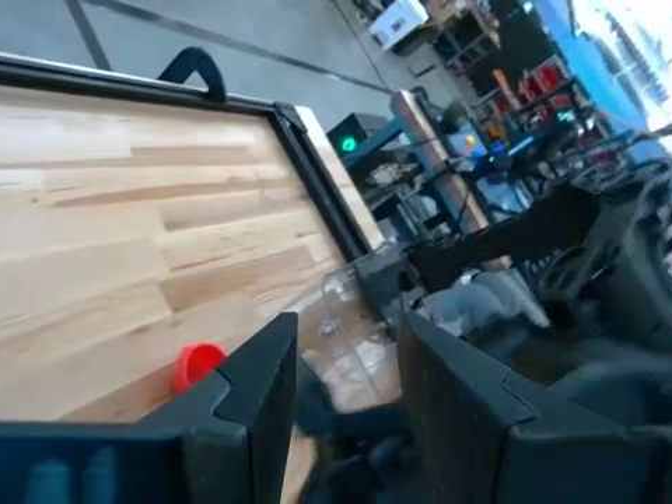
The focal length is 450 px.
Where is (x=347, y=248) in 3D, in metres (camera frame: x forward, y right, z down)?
(0.797, 0.019, -0.006)

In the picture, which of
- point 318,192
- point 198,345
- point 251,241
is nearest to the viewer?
point 198,345

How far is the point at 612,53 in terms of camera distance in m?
4.538

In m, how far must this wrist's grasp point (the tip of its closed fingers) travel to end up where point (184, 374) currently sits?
0.339

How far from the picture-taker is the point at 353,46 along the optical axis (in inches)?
190.01

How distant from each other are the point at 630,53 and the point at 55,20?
489.1cm

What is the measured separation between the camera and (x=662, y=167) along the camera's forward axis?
398 millimetres

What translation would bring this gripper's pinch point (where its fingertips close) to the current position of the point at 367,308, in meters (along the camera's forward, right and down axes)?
(0.645, 0.046, 0.074)

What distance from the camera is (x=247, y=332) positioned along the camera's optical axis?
530 mm

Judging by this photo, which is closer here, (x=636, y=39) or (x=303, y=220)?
(x=303, y=220)

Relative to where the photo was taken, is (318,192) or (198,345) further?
(318,192)

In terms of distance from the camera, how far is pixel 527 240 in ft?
1.786

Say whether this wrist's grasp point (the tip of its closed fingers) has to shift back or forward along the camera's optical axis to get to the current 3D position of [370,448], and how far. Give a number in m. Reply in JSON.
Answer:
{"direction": "forward", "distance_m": 0.148}

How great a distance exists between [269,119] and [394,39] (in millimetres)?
5132

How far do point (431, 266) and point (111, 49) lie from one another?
6.206 feet

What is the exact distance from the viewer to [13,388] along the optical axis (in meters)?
0.320

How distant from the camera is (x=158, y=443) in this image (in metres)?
0.034

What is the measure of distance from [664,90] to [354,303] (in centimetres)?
500.0

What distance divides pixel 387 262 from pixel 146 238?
39.5cm

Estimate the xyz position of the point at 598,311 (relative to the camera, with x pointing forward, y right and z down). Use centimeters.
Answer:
(26.7, 15.1, 3.4)

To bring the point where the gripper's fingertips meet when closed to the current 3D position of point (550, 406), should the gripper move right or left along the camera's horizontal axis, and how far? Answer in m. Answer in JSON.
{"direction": "right", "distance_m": 0.026}

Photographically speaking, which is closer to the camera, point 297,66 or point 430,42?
point 297,66

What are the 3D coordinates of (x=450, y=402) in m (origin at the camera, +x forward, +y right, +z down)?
(0.077, 0.019, 0.025)

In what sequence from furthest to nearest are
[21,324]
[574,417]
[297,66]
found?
[297,66] → [21,324] → [574,417]

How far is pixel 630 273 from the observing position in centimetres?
27.0

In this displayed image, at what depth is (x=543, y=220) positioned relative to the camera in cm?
51.2
